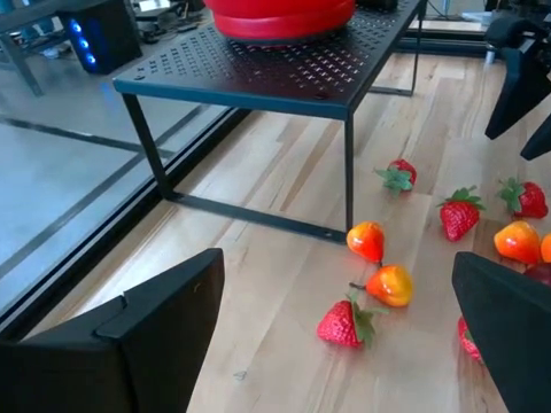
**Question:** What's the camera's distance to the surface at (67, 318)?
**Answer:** ~32.0 centimetres

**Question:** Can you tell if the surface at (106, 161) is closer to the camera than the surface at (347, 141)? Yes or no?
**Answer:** no

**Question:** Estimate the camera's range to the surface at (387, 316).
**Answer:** ~27.5 centimetres

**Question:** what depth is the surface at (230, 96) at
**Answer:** ~29.0 centimetres

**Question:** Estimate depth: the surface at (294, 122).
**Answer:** ~51.1 centimetres

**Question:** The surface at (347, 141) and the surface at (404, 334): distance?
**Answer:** ~14.7 centimetres

